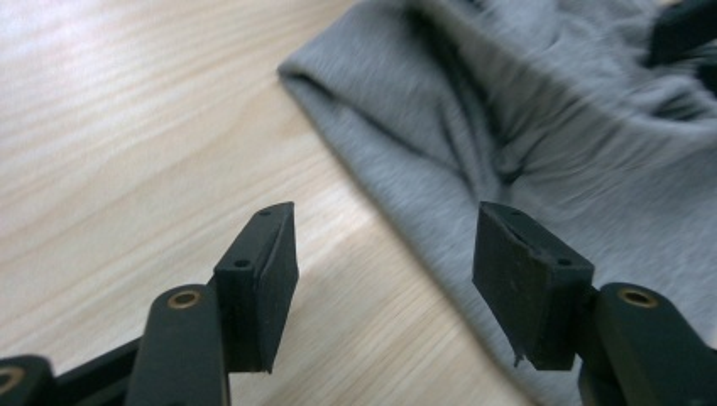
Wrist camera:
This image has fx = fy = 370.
Between the surface at (27,251) and the surface at (711,246), the one that lies farther from the camera is the surface at (711,246).
Between the surface at (220,154) and the surface at (301,29), the one that lies farther from the camera is the surface at (301,29).
From where the picture was taken, the surface at (345,339) is about 12.3 cm away.
The surface at (235,207) and the surface at (711,246) sit about 20.4 cm from each other.
The range from the camera to the surface at (115,203) is 13.1 cm.
The straight-line distance between the surface at (220,154) and the surface at (27,251) is 7.0 cm.
The camera is separated from the surface at (235,207) by 13.9 cm.
